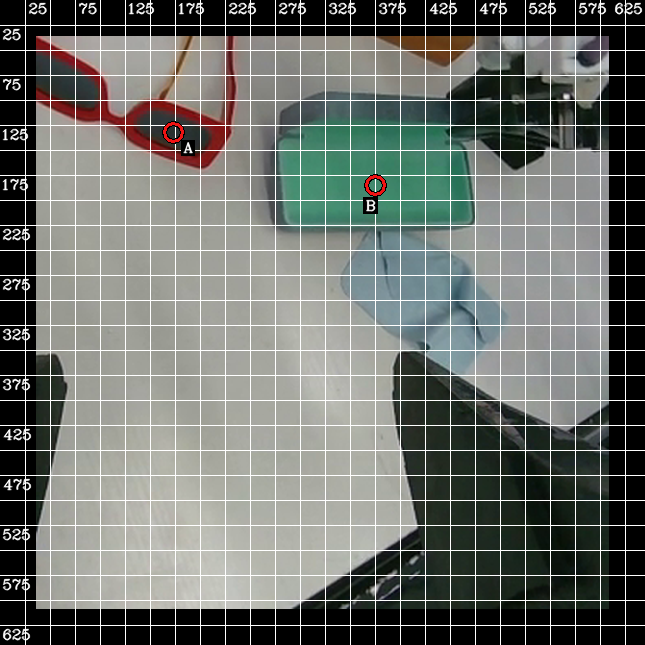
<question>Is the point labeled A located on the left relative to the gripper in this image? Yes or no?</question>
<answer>Yes</answer>
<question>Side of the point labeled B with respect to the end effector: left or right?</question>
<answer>Right</answer>
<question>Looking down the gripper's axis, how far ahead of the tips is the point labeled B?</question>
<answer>274 mm</answer>
